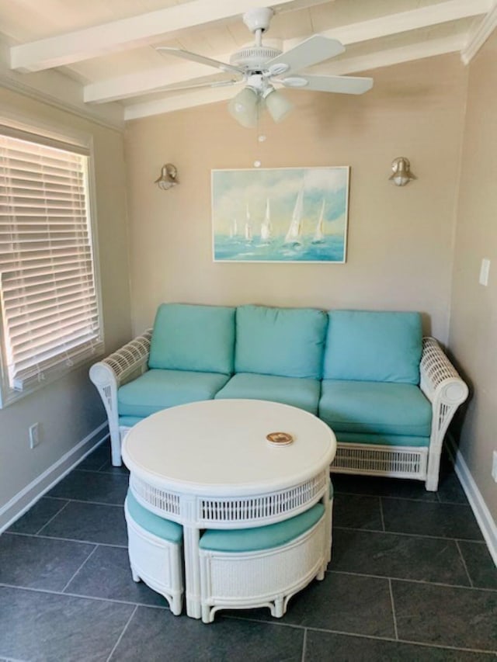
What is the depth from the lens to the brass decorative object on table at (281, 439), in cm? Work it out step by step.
Edge pixels: (266, 438), (293, 438)
Actual size across the line of sight ≈ 11.9 cm
Size in the image = 293 - 266 = 27 px
Focal length ≈ 480 px
Distance from the camera = focal length * actual size / size in the image = 480 * 11.9 / 27 = 211.6 cm
